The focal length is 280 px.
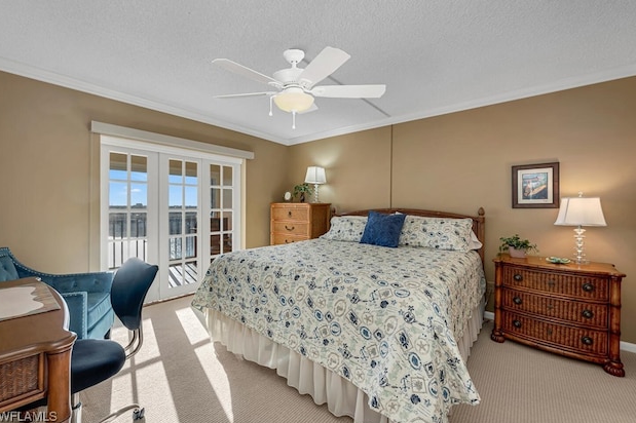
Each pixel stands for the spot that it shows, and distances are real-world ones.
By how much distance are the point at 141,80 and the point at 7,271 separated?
1991 mm

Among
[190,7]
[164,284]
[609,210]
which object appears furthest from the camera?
[164,284]

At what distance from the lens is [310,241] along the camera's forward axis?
11.2 ft

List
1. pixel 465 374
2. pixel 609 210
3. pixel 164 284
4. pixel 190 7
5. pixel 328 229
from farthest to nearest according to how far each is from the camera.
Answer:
pixel 328 229
pixel 164 284
pixel 609 210
pixel 190 7
pixel 465 374

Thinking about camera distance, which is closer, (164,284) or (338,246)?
(338,246)

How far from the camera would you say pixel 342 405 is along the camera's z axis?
1660 mm

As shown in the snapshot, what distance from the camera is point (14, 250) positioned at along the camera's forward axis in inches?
98.0

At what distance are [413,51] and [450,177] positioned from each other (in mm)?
1697

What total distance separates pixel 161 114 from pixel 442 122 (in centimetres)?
350

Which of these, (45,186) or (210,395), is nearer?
(210,395)

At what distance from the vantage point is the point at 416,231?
10.3 feet

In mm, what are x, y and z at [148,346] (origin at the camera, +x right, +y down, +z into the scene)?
(-1505, 1198, 2445)

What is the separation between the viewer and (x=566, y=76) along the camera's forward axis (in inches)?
102

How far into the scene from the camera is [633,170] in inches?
95.8

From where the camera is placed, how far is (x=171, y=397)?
1811 millimetres

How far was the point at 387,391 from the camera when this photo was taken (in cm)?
135

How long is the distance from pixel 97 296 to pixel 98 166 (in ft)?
4.81

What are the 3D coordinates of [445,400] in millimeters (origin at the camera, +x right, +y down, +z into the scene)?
(624, 929, 1367)

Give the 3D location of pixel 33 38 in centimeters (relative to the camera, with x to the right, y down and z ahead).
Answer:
(-213, -129, 204)

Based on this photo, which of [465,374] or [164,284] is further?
[164,284]

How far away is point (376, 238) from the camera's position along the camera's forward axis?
10.2 feet

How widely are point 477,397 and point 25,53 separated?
13.0 ft

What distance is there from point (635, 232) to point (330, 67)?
2964 millimetres
